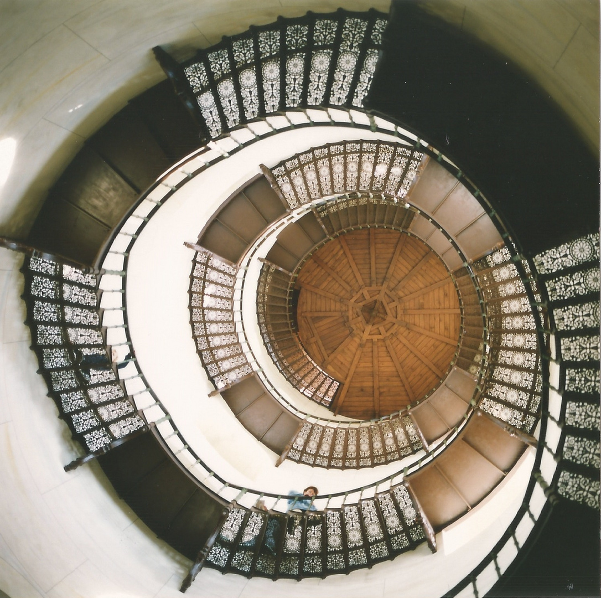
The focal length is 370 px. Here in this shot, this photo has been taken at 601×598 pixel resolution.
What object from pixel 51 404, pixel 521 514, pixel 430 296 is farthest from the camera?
pixel 430 296

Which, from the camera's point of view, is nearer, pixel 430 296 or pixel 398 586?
pixel 398 586

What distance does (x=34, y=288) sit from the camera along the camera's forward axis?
4.48 meters

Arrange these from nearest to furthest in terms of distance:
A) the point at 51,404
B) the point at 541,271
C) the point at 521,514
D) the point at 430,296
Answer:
the point at 541,271, the point at 521,514, the point at 51,404, the point at 430,296

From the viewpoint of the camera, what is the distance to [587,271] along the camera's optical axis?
10.6 feet

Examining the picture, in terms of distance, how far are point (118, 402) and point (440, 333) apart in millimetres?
7748

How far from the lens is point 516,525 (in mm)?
4211

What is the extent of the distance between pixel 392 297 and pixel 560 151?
714 centimetres

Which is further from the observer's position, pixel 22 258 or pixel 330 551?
pixel 330 551

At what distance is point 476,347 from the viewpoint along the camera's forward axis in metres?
7.72

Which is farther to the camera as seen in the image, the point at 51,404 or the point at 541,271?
the point at 51,404

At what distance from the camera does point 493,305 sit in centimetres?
594

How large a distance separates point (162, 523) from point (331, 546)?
8.63ft

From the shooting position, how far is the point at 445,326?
9.80 metres

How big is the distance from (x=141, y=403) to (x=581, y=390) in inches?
219

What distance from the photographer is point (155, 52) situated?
3.66m

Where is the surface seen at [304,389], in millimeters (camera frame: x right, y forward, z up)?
(104, 9391, -2273)

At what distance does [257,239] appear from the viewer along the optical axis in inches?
253

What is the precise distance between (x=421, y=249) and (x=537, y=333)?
6.20 meters

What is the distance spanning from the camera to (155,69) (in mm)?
3877

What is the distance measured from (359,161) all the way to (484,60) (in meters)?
2.81

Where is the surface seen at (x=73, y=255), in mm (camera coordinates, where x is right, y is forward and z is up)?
(-2578, 4254, 494)

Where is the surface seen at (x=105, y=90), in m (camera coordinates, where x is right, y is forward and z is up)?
(-2.04, 3.90, 2.18)
